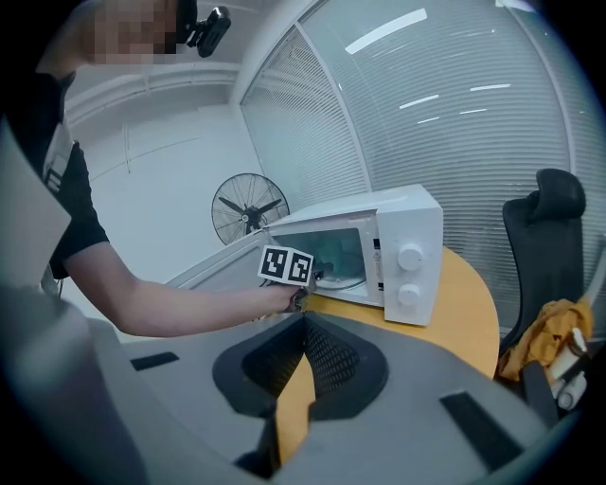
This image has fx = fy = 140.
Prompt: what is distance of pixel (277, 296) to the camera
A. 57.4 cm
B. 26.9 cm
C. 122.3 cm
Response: B

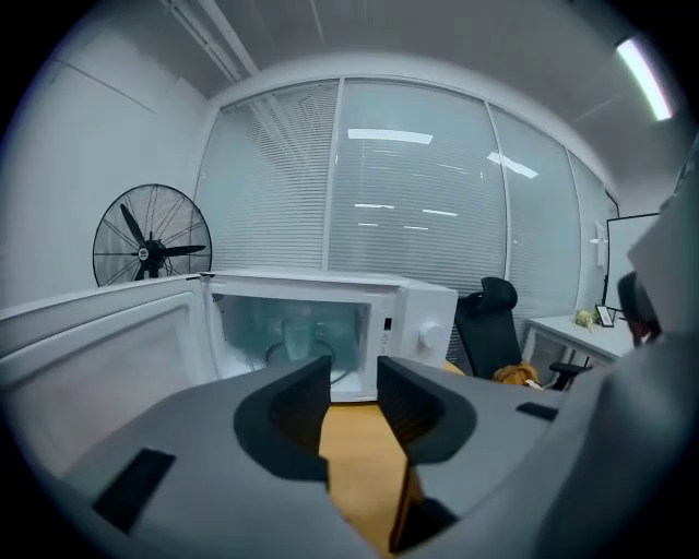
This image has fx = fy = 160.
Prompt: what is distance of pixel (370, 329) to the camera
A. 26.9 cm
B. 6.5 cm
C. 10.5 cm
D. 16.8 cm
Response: A

